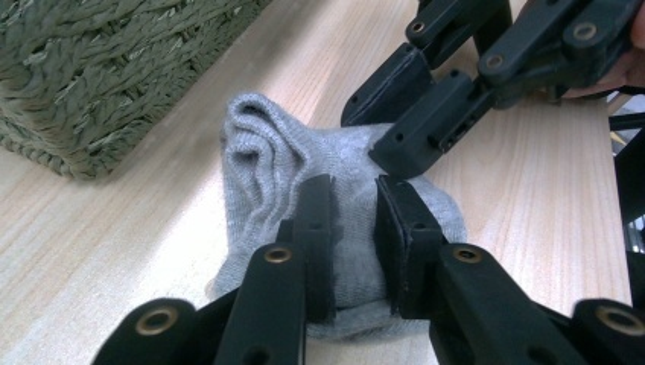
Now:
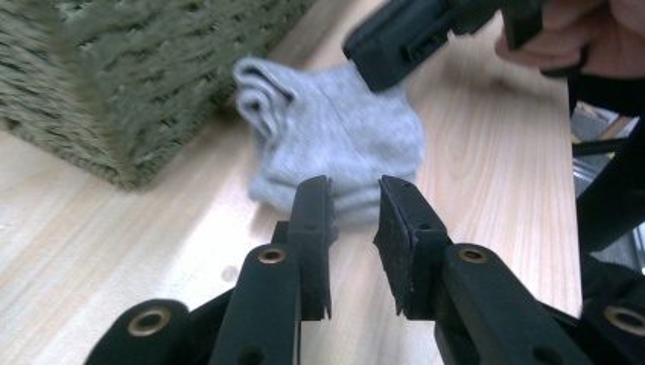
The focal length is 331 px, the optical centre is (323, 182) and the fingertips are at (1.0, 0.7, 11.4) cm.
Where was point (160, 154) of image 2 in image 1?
[123, 135]
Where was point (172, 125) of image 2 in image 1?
[138, 98]
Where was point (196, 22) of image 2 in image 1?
out of view
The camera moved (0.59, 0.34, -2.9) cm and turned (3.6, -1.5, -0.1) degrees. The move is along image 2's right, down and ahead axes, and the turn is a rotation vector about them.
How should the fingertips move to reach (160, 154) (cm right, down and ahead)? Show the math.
In image 1: (123, 135)
Lens distortion: small
Without the rotation = (123, 135) rotated by (-3.6, 1.5, 0.1) degrees = (136, 156)
Parallax in x = 136 - 160 = -24 px
Pixels from centre = 136 - 323 = -187 px
Depth = (focal length * move right - pixels from centre * move ahead) / parallax = (331 * 0.59 - (-187) * (-2.9)) / (-24) = (195.29 - 542.3) / (-24) = -347.01 / (-24) = 14.5 cm
Right of the camera = (x - centre x) * depth / focal length = (160 - 323) * 14.5 / 331 = -7.1 cm
Down from the camera = (y - centre y) * depth / focal length = (154 - 182) * 14.5 / 331 = -1.2 cm
From the fingertips = (right, down, depth) - fingertips = (-7.1, -1.2, 14.5) - (1.0, 0.7, 11.4) = (-8.1, -1.9, 3.1) cm
Would closing now pinch that exact spot? no
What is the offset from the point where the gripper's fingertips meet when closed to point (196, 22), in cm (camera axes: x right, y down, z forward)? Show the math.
In image 1: out of view, so can't triangulate
Estimated depth ~ 12.8 cm
Right of the camera = (x - centre x) * depth / focal length = (196 - 323) * 12.8 / 331 = -4.9 cm
Down from the camera = (y - centre y) * depth / focal length = (22 - 182) * 12.8 / 331 = -6.2 cm
From the fingertips = (right, down, depth) - fingertips = (-4.9, -6.2, 12.8) - (1.0, 0.7, 11.4) = (-5.9, -6.9, 1.4) cm
Would closing now pinch that exact spot? no
